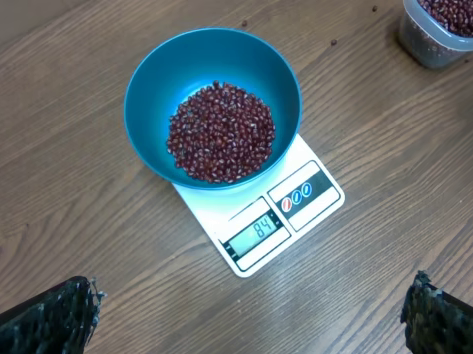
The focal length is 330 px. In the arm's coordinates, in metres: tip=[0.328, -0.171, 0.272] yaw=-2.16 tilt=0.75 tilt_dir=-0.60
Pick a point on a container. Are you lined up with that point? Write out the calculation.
Container: pixel (437, 48)
Spot straight below the gripper: (248, 283)
Offset right in the picture ≈ 0.221 m
Offset up in the picture ≈ 0.268 m
Picture right, in the arm's axes = (cos(yaw), sin(yaw)) = (cos(-2.16), sin(-2.16)) = (-0.556, -0.831)
Picture up, in the arm's axes = (-sin(yaw), cos(yaw)) = (0.831, -0.556)
Move = offset right × picture right + offset up × picture up = 0.221 × (-0.556, -0.831) + 0.268 × (0.831, -0.556) = (0.100, -0.333) m
Goal = tip + move = (0.328, -0.171) + (0.100, -0.333) = (0.428, -0.504) m
Distance to move = √(0.100² + (-0.333)²) = 0.348 m
Lined up (within 0.02 m)? 0.348 ≥ 0.02, so no
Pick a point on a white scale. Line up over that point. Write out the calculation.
White scale: pixel (255, 216)
Spot straight below the gripper: (248, 283)
Offset right in the picture ≈ 0.006 m
Offset up in the picture ≈ 0.070 m
Picture right, in the arm's axes = (cos(yaw), sin(yaw)) = (cos(-2.16), sin(-2.16)) = (-0.556, -0.831)
Picture up, in the arm's axes = (-sin(yaw), cos(yaw)) = (0.831, -0.556)
Move = offset right × picture right + offset up × picture up = 0.006 × (-0.556, -0.831) + 0.070 × (0.831, -0.556) = (0.055, -0.044) m
Goal = tip + move = (0.328, -0.171) + (0.055, -0.044) = (0.383, -0.215) m
Distance to move = √(0.055² + (-0.044)²) = 0.070 m
Already lined up (within 0.02 m)? 0.070 ≥ 0.02, so no
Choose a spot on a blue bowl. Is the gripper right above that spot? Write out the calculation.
Blue bowl: pixel (206, 55)
Spot straight below the gripper: (248, 283)
Offset right in the picture ≈ -0.049 m
Offset up in the picture ≈ 0.233 m
Picture right, in the arm's axes = (cos(yaw), sin(yaw)) = (cos(-2.16), sin(-2.16)) = (-0.556, -0.831)
Picture up, in the arm's axes = (-sin(yaw), cos(yaw)) = (0.831, -0.556)
Move = offset right × picture right + offset up × picture up = -0.049 × (-0.556, -0.831) + 0.233 × (0.831, -0.556) = (0.221, -0.089) m
Goal = tip + move = (0.328, -0.171) + (0.221, -0.089) = (0.549, -0.260) m
Distance to move = √(0.221² + (-0.089)²) = 0.238 m
Lined up (within 0.02 m)? 0.238 ≥ 0.02, so no
